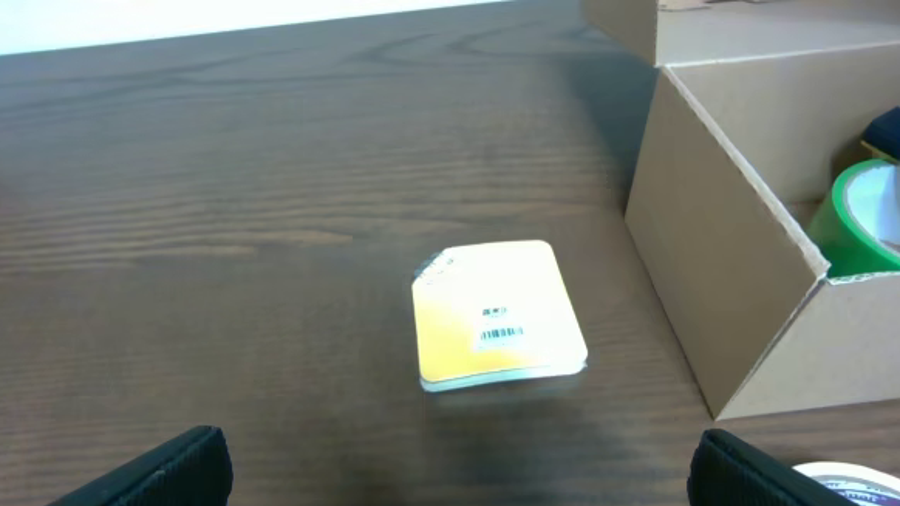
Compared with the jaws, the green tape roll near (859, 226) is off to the right.
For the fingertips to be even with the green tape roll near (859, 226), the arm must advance 13.4cm.
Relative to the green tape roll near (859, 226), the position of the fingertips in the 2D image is lower.
